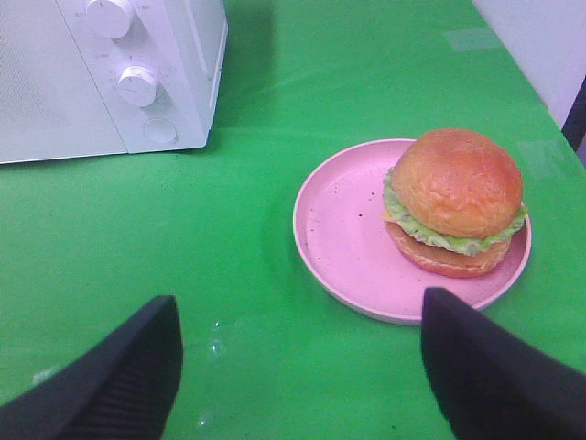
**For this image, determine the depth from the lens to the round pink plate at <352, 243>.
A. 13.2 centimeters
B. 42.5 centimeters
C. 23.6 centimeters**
B

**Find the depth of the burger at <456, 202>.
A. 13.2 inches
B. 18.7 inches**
A

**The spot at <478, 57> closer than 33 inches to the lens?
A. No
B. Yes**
B

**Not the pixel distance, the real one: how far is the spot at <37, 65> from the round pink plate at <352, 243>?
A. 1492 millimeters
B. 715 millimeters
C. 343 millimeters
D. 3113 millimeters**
C

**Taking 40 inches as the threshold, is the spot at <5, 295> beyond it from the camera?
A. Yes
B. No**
B

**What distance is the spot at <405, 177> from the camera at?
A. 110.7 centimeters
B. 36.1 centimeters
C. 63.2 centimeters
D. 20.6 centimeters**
B

